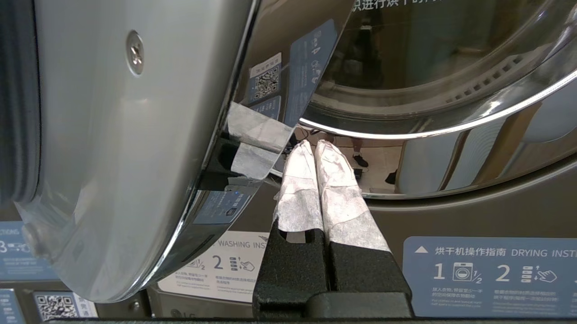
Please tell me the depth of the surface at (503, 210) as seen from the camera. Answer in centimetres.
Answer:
29.8 centimetres
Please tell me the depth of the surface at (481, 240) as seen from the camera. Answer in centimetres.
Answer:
30.5 centimetres
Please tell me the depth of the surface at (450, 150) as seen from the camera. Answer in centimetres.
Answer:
29.0 centimetres
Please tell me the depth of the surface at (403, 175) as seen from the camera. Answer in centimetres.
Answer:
30.1 centimetres
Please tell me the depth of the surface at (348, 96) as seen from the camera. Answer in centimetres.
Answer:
29.8 centimetres
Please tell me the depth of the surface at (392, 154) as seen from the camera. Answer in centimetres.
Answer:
29.7 centimetres
